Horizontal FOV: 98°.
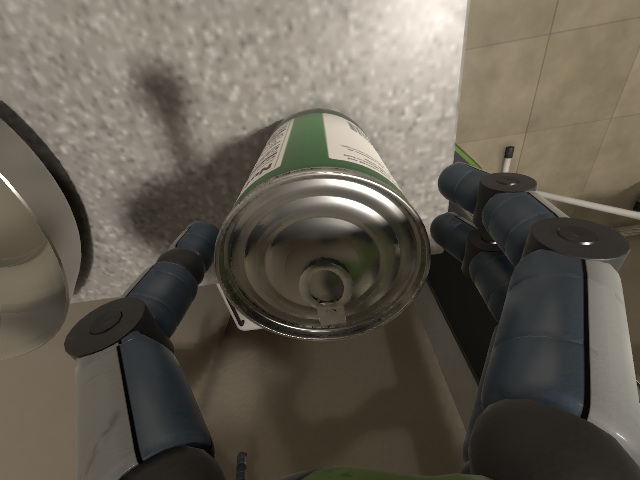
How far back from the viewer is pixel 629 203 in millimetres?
1238

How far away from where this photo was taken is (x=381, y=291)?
108 millimetres

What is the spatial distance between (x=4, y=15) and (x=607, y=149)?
163.4 cm

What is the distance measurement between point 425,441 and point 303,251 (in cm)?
89.7

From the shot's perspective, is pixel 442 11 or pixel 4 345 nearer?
pixel 442 11

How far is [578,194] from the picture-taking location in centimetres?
120.9

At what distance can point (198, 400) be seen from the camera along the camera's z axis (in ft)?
3.02

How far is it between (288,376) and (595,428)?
3.433 ft

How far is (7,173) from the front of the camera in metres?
0.13

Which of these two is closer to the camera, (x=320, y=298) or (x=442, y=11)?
(x=320, y=298)

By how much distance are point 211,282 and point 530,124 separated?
4.207 ft

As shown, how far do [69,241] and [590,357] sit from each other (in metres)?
0.23

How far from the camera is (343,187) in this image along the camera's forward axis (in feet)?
0.28

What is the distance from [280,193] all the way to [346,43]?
0.384ft

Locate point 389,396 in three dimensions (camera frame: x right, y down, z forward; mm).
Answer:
(215, 484, 861)

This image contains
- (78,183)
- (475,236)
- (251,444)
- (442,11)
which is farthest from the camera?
(251,444)

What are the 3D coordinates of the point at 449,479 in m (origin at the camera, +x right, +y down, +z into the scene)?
(0.016, 0.030, 0.035)

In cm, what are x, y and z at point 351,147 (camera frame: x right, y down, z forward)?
(1.2, -3.5, 10.5)

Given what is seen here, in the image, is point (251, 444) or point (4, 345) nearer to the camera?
point (4, 345)

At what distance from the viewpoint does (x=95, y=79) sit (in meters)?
0.16

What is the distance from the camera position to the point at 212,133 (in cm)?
17.6

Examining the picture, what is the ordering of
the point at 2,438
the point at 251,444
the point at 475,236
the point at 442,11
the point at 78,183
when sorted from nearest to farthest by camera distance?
the point at 475,236 < the point at 442,11 < the point at 78,183 < the point at 2,438 < the point at 251,444

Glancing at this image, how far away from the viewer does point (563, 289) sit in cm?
5.1
